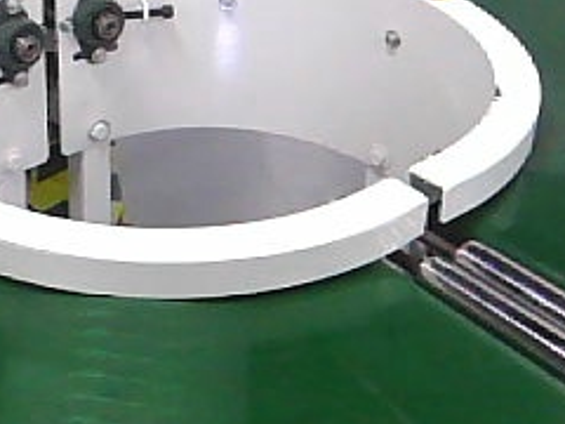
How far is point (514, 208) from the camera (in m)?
0.941
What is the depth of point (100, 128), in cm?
137.7
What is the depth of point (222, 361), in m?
0.771
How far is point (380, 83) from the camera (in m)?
1.283
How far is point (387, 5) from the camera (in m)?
1.245
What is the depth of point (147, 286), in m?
0.811
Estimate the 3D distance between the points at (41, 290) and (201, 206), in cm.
157.3
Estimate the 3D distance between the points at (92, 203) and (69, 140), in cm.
10.1
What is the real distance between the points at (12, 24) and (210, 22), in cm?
25.5
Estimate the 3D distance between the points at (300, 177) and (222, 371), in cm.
169.3
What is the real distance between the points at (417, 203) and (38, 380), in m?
0.317
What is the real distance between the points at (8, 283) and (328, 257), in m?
0.231
